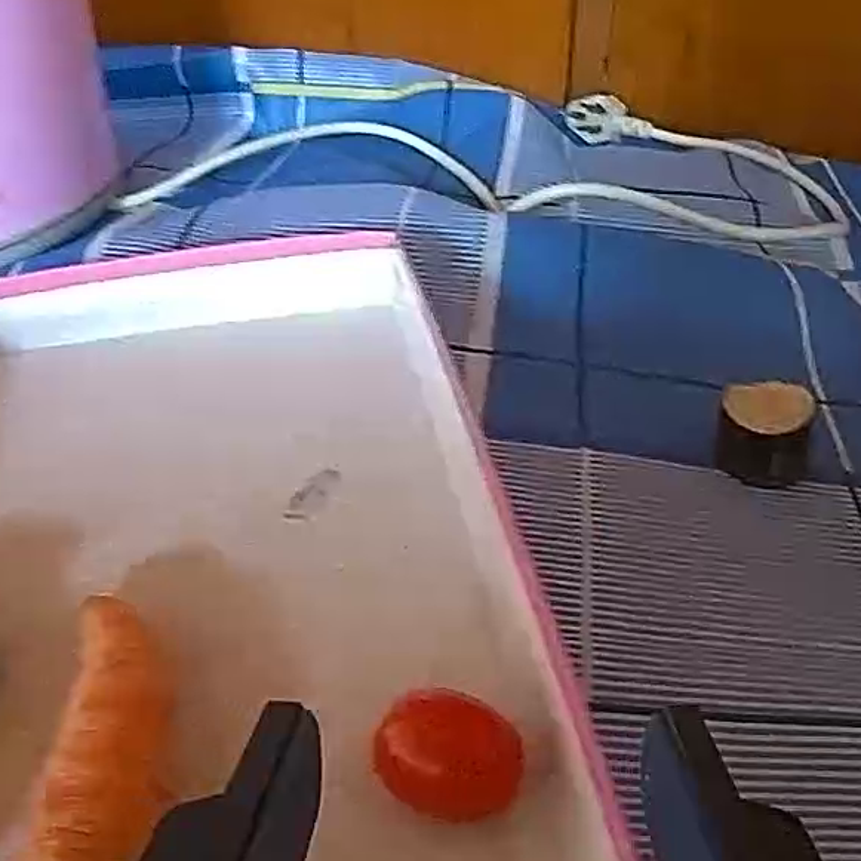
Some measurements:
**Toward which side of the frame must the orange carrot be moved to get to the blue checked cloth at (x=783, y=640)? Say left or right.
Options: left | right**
right

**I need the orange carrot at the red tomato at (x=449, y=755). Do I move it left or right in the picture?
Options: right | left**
right

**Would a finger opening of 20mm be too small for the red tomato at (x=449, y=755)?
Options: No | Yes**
Yes

